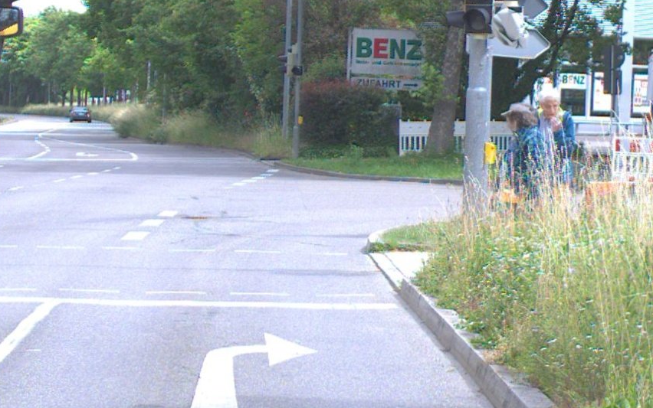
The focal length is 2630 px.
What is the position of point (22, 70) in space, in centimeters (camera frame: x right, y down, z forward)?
(-210, -92, 1815)

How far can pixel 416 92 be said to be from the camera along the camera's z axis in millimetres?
72183

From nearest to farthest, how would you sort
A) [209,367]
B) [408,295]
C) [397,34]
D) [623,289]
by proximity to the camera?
1. [623,289]
2. [209,367]
3. [408,295]
4. [397,34]

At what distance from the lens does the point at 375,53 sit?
237ft

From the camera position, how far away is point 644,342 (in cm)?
1194

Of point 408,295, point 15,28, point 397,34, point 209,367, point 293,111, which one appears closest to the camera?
point 209,367

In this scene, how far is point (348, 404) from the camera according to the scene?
13.7 meters

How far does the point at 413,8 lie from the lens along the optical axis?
219 ft

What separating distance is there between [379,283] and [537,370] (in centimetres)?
997

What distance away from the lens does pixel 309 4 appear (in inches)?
3027

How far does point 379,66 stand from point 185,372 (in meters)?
57.3

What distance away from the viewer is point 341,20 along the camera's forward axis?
75552 millimetres

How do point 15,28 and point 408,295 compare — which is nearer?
point 15,28

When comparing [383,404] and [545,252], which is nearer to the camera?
[383,404]

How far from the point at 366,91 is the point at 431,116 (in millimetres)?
2116

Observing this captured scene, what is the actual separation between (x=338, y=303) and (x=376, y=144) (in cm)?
4932

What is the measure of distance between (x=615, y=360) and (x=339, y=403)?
2314mm

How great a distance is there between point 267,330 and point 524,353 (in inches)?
169

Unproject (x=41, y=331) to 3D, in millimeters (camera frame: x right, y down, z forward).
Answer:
(-1922, 853, 17707)

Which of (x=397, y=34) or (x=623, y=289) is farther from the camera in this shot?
(x=397, y=34)

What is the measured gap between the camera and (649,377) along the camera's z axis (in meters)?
11.4

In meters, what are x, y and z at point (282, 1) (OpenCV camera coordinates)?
(-1.28, -5.90, 76.75)

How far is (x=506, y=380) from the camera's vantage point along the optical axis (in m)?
14.4
